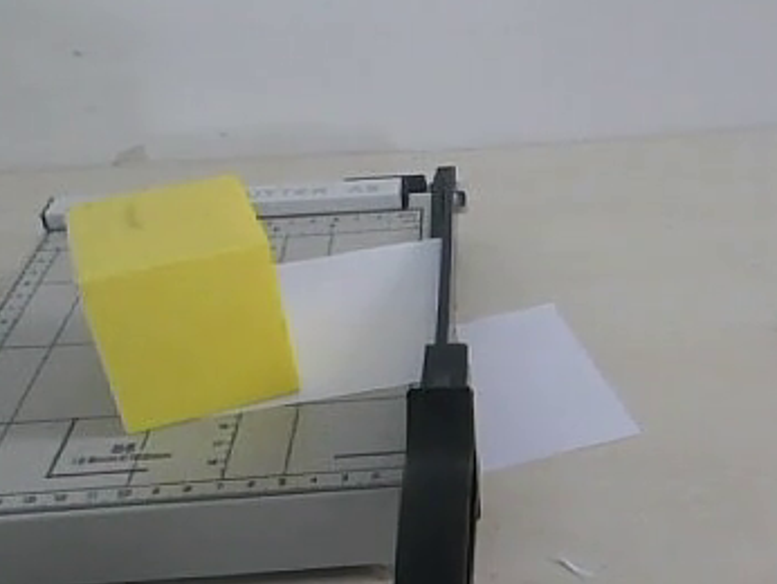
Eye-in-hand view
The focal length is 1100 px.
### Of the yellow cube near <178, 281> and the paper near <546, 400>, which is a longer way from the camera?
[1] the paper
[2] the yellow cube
1

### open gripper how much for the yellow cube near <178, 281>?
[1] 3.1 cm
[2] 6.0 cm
2

